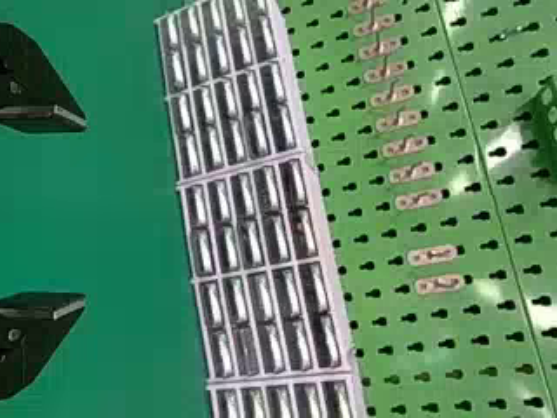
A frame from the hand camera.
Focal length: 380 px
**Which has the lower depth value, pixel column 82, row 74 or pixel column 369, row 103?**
pixel column 82, row 74

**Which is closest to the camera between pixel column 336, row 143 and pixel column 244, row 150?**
pixel column 244, row 150

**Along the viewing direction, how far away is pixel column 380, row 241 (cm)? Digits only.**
69.9

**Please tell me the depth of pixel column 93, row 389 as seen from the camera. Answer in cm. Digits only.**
36.3

